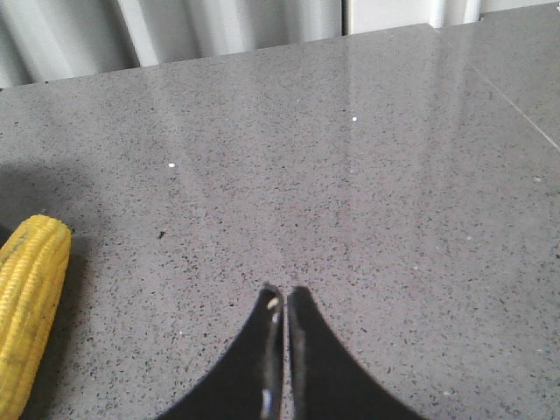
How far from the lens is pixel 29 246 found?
29.6 cm

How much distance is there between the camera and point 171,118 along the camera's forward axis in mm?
499

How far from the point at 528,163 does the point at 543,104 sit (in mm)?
109

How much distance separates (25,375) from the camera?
9.65 inches

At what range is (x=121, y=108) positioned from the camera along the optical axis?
1.738 feet

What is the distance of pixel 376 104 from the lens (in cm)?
47.8

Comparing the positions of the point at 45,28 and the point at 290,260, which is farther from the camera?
the point at 45,28

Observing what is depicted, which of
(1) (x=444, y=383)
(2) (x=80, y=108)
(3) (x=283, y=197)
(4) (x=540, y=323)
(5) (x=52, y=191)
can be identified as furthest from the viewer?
(2) (x=80, y=108)

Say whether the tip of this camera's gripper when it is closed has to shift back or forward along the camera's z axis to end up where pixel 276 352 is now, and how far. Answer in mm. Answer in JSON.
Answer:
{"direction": "back", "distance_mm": 34}

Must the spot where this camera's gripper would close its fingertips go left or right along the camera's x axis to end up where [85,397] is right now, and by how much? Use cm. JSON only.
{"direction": "left", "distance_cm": 11.9}

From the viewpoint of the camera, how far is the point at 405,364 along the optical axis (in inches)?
9.95

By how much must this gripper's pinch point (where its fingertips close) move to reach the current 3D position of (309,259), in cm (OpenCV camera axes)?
(1.9, 1.2, 20.3)

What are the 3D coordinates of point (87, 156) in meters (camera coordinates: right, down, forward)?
(-0.208, -0.047, 0.457)

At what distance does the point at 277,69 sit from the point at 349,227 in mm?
308

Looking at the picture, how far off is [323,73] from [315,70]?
1.5cm

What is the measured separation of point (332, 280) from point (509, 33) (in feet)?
1.58

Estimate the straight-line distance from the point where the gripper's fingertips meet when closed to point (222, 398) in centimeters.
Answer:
5.1

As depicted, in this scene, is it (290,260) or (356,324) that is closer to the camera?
(356,324)

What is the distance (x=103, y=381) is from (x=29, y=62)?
0.54m

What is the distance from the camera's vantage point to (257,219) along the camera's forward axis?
1.175 feet

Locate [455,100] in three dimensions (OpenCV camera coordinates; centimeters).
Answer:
(18.7, -10.9, 46.8)

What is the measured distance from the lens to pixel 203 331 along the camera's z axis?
0.28 meters

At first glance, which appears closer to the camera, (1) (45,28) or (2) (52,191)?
(2) (52,191)

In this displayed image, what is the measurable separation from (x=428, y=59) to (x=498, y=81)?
0.315 feet

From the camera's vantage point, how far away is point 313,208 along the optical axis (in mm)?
361

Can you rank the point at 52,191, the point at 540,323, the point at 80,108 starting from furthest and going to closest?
the point at 80,108 > the point at 52,191 > the point at 540,323

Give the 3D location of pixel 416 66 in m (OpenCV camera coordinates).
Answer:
(0.165, -0.167, 0.536)
